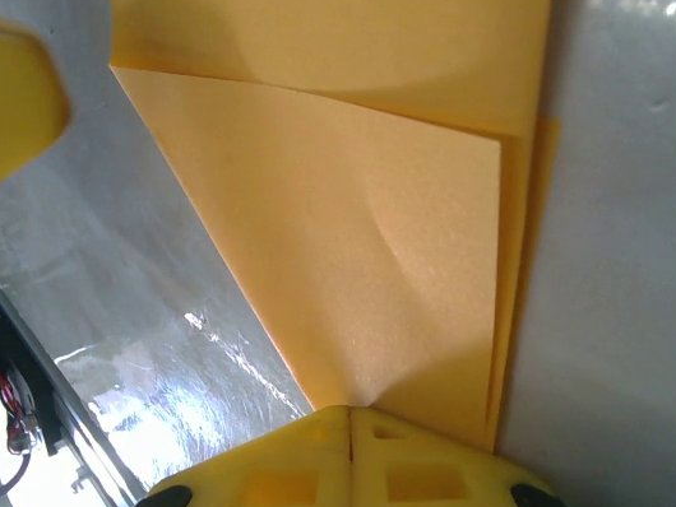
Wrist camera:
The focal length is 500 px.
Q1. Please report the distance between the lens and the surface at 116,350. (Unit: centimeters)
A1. roughly 18.5 centimeters

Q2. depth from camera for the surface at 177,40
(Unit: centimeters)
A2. roughly 9.4 centimeters

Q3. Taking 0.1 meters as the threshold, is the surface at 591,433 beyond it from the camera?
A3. no

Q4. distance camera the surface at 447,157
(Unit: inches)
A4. roughly 2.4 inches

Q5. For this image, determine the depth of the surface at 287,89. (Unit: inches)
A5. roughly 3.0 inches

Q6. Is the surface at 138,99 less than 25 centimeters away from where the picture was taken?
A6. yes

